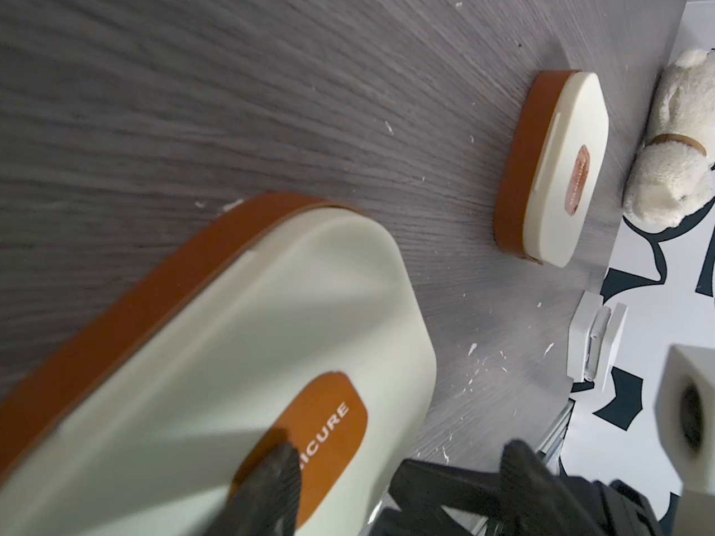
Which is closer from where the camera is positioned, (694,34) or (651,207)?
(651,207)

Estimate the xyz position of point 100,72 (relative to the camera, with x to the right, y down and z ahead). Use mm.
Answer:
(-46, -33, 70)

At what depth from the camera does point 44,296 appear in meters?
0.075

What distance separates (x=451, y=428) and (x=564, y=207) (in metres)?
0.154

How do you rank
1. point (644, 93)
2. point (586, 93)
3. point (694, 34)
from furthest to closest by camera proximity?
point (694, 34) → point (644, 93) → point (586, 93)

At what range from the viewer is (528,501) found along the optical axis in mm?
76

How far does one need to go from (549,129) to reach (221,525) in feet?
0.688

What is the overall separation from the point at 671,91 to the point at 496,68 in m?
0.531

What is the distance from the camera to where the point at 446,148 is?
157 mm

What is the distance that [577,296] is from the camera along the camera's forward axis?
480mm

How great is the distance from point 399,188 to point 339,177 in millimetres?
32

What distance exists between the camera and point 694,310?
1.930ft

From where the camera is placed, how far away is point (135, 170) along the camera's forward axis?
79mm

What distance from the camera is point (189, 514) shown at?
7.4cm

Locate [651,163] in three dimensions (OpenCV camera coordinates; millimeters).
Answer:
(431, -144, 505)

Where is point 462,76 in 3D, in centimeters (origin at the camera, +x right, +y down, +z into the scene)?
(4.4, -7.6, 15.1)

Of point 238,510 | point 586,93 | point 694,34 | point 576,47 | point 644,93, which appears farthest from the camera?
point 694,34

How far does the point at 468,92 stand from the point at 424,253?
6.9 cm

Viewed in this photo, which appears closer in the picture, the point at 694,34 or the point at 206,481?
the point at 206,481

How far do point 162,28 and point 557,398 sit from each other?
63.9cm

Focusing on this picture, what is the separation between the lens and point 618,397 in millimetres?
664

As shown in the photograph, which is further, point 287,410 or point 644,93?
point 644,93

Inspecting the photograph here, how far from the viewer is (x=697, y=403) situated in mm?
93
